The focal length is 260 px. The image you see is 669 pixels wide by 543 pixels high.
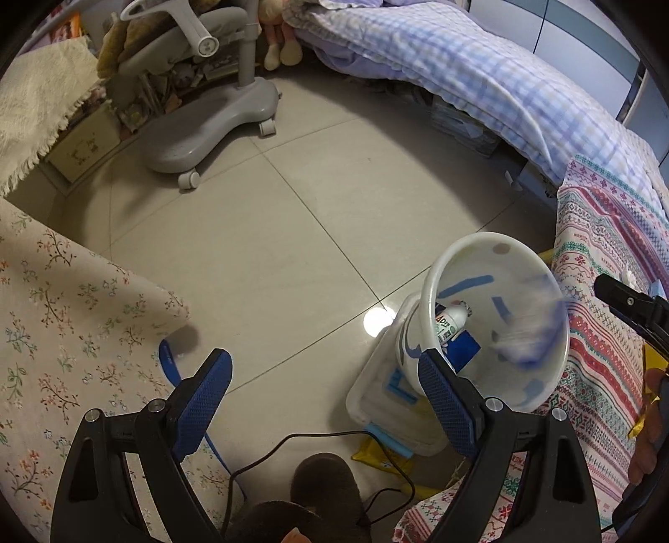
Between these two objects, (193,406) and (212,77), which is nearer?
(193,406)

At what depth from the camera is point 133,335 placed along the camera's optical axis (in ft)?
1.01

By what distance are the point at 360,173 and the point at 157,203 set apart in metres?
0.60

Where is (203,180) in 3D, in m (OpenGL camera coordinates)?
(-0.363, 0.298, -0.645)

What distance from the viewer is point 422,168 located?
0.65 meters

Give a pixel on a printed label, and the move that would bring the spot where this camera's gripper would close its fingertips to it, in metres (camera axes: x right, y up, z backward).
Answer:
(454, 320), offset (0.164, -0.015, -0.172)

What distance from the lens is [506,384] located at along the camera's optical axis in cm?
23.1

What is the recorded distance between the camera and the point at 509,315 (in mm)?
271

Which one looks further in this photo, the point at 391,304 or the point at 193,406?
the point at 391,304

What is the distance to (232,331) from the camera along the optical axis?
1.556 feet

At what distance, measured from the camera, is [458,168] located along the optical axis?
2.150 ft

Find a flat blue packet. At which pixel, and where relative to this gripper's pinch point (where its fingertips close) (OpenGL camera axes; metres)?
(464, 353), offset (0.192, -0.065, -0.183)

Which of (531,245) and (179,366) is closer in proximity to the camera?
(179,366)

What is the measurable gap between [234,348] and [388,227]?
420mm

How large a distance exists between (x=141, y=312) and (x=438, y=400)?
0.37 metres

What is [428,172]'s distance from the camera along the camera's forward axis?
643 millimetres

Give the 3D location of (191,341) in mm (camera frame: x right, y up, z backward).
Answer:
(-279, -123, -464)

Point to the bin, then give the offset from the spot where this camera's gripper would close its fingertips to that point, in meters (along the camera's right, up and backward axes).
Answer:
(435, 284), offset (0.087, 0.033, -0.064)

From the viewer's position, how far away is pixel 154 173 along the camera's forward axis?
675 millimetres

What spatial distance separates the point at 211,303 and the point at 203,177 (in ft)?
1.32

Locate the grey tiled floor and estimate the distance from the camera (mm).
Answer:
[272, 234], 562 mm
